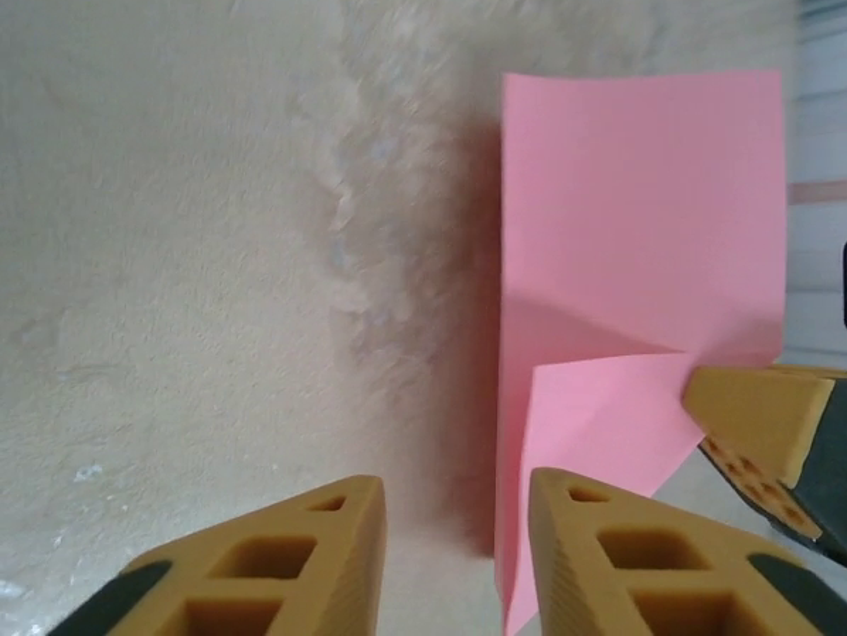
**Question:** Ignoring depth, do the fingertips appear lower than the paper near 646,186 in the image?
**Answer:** yes

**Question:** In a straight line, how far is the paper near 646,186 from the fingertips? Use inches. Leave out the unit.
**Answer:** 5.5

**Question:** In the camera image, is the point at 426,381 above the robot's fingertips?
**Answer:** yes

